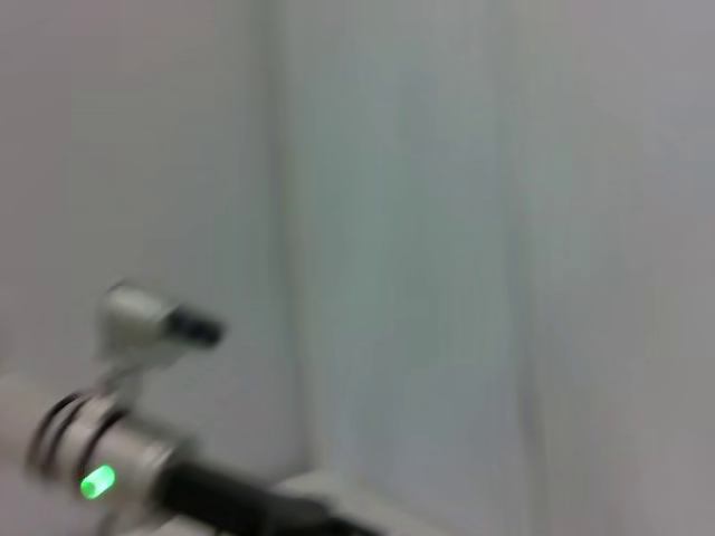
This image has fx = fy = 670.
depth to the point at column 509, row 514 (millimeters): 650
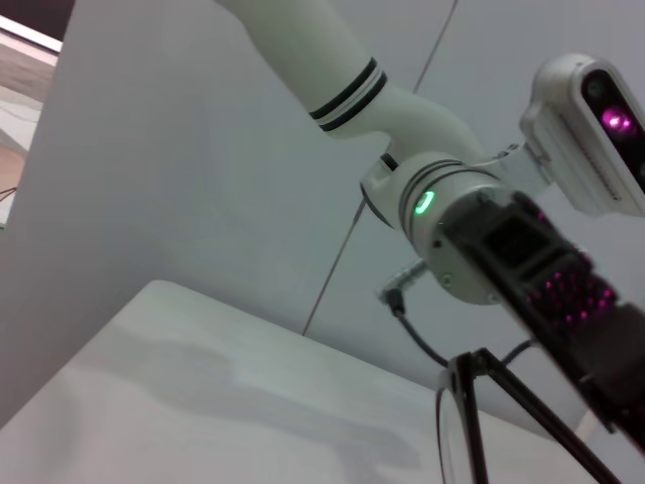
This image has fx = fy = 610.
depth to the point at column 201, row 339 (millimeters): 629
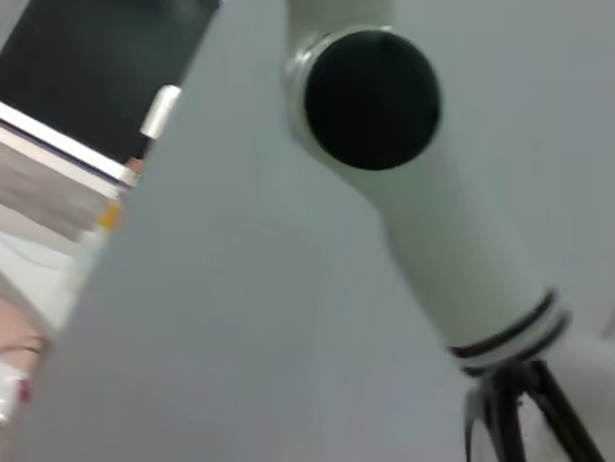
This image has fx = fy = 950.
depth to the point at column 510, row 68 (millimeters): 714
